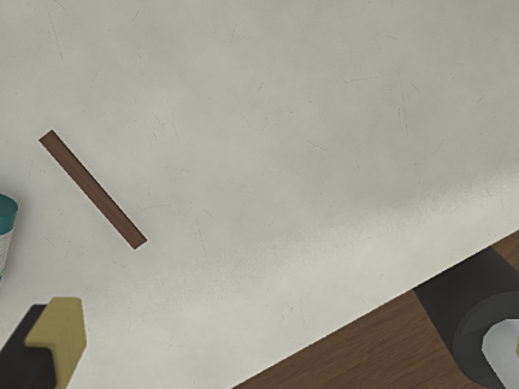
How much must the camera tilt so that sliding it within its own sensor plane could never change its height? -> 19°
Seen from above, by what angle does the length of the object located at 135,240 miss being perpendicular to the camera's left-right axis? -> 35°
